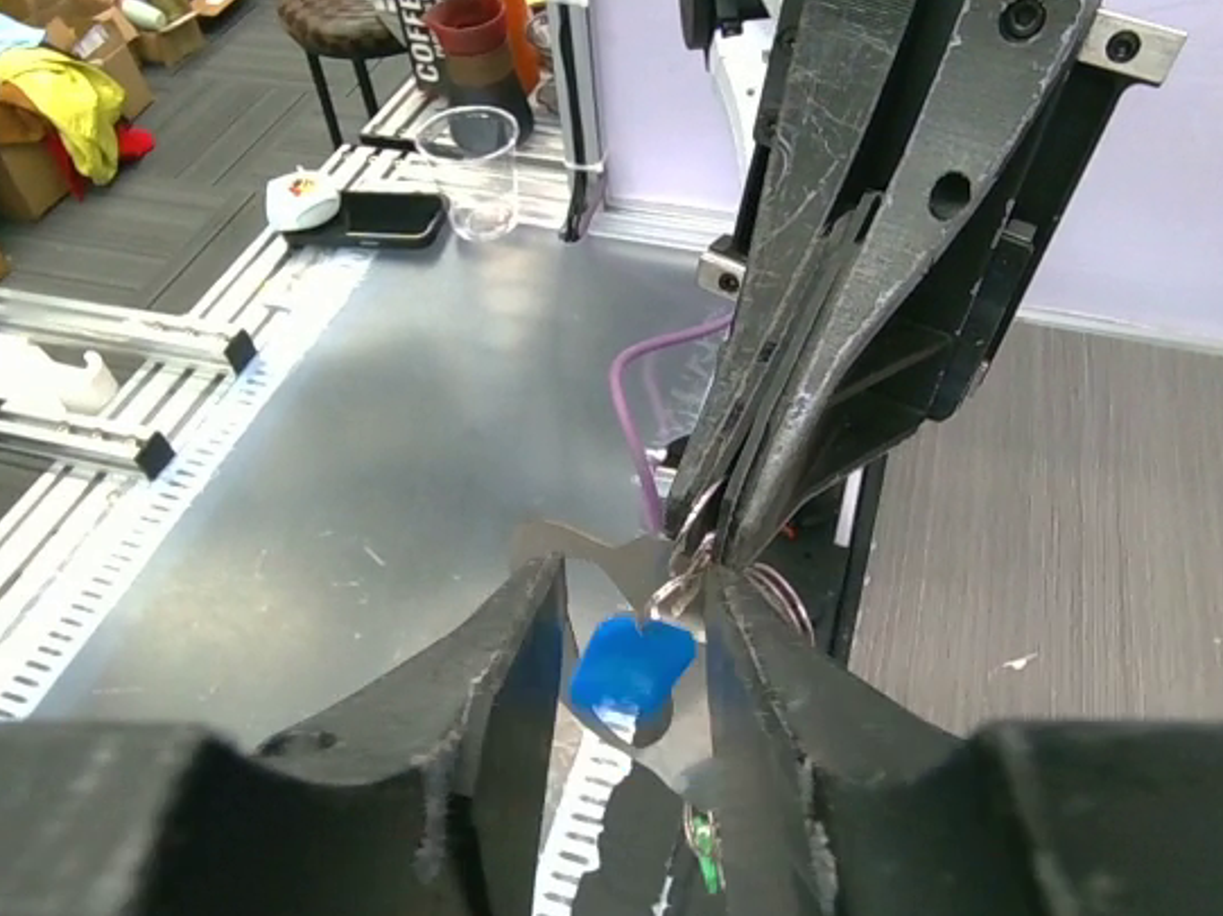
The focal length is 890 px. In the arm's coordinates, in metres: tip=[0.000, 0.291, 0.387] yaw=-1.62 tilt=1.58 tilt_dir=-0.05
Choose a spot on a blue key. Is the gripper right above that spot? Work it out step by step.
Blue key: pixel (631, 663)
Where the gripper would land: (635, 648)
Error right in the picture ~ -0.001 m
Error up in the picture ~ -0.003 m
Picture right, in the arm's axes = (cos(yaw), sin(yaw)) = (cos(-1.62), sin(-1.62)) = (-0.049, -0.999)
Picture up, in the arm's axes = (-sin(yaw), cos(yaw)) = (0.999, -0.049)
Move = error right * picture right + error up * picture up = -0.001 * (-0.049, -0.999) + (-0.003) * (0.999, -0.049) = (-0.003, 0.001) m
Goal = tip + move = (0.000, 0.291) + (-0.003, 0.001) = (-0.003, 0.292) m
Length of the move = sqrt((-0.003)**2 + 0.001**2) = 0.003 m
Lined up (within 0.02 m)? 0.003 < 0.02, so yes
